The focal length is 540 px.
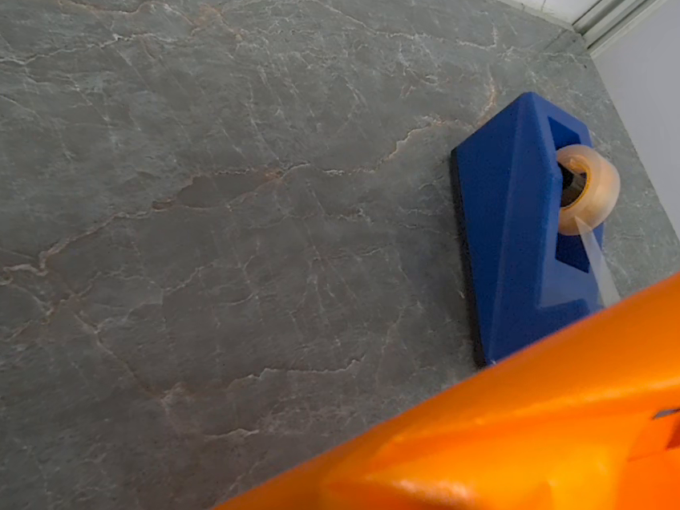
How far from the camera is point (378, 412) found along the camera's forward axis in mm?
262

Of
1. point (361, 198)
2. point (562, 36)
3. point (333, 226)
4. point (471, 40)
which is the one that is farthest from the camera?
point (562, 36)

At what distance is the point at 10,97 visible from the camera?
0.22 m

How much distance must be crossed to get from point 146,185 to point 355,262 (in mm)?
115

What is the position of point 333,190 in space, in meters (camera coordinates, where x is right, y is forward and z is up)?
(-0.005, 0.307, 0.033)

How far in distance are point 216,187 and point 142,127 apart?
43 millimetres

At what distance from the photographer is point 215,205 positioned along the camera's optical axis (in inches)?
10.08

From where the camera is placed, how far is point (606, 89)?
61.5 cm

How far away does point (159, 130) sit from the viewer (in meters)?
0.26

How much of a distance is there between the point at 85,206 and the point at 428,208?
0.682ft

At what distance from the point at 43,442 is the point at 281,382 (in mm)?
98

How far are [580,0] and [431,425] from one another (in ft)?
2.26

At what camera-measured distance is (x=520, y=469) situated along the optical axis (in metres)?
0.09

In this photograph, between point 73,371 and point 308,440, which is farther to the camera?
point 308,440

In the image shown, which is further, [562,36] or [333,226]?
[562,36]

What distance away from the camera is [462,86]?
0.44 meters

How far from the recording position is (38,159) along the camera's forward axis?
0.21 meters

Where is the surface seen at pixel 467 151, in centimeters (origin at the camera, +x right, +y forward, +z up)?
(8.2, 36.8, 6.3)

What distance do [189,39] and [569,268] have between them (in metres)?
0.24

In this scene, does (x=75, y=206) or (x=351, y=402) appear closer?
(x=75, y=206)

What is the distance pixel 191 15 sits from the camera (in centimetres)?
29.9

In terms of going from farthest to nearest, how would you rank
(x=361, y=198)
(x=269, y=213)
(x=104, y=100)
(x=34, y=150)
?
(x=361, y=198) > (x=269, y=213) > (x=104, y=100) > (x=34, y=150)

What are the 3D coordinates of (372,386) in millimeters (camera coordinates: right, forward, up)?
(15, 265, -61)
